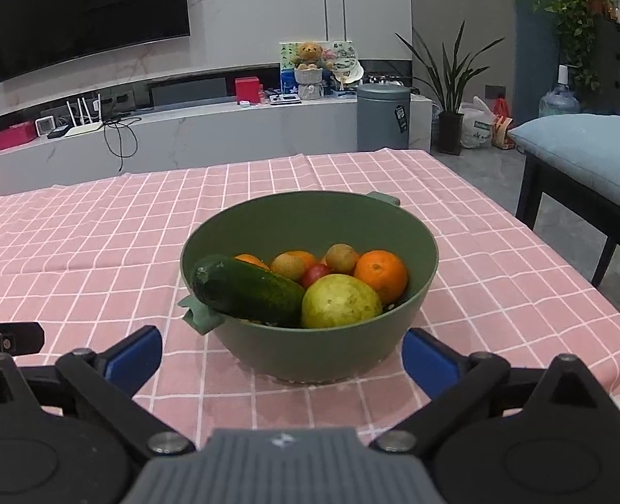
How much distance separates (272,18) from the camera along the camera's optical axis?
172.7 centimetres

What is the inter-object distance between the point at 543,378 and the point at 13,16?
2.391m

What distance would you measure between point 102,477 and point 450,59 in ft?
7.824

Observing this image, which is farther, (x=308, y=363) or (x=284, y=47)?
(x=284, y=47)

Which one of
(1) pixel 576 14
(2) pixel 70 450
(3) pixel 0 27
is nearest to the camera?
(2) pixel 70 450

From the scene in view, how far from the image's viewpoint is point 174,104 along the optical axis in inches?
74.90

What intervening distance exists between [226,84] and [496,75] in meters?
1.666

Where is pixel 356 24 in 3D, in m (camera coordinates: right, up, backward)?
(0.268, 1.215, -1.815)

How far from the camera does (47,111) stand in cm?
171.2

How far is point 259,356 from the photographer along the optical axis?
0.238 meters

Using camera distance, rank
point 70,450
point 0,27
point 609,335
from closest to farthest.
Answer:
point 70,450 → point 609,335 → point 0,27

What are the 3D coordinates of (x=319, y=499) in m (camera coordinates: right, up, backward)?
(0.002, -0.033, -0.044)

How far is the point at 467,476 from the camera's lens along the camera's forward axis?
48 mm

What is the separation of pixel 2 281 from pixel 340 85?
184.2 centimetres

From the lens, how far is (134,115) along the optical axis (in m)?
1.807

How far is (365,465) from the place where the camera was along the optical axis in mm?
51

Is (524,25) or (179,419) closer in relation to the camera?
(179,419)

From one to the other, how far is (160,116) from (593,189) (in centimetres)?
179.8

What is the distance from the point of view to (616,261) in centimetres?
105.9

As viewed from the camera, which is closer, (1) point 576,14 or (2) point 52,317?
(2) point 52,317

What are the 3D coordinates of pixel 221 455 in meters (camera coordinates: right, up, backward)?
(-0.013, -0.031, -0.052)

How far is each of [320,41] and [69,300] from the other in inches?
74.97

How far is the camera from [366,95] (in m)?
1.599
